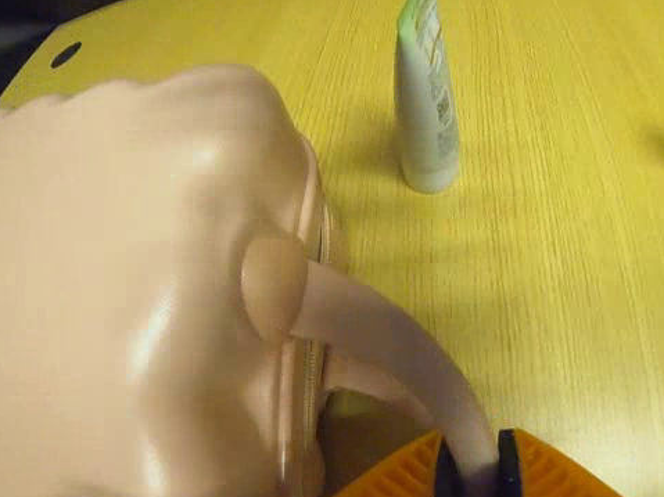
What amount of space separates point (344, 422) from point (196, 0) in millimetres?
594

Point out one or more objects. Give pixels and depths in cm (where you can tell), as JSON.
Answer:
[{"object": "worktop", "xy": [648, 312], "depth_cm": 22.4}, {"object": "suitcase", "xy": [107, 327]}]

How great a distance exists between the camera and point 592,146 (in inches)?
11.14

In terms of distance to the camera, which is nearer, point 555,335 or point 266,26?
point 555,335

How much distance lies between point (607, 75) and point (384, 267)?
0.28 m

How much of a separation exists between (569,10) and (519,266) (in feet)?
1.11

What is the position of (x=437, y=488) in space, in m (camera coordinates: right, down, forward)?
(0.023, 0.073, 0.101)

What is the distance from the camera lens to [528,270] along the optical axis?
258mm

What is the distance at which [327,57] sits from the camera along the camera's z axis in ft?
1.26

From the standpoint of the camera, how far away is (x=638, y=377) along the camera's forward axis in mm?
210

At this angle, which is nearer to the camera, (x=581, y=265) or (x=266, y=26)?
(x=581, y=265)

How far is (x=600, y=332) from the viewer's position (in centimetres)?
22.9

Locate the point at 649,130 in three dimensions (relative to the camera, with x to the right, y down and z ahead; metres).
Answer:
(0.247, -0.111, 0.276)

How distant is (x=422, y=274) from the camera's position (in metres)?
0.28

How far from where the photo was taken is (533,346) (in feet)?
0.78

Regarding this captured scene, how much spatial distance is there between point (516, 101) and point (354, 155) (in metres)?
0.14

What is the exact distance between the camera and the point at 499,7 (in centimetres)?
37.4

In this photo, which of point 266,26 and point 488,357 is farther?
point 266,26
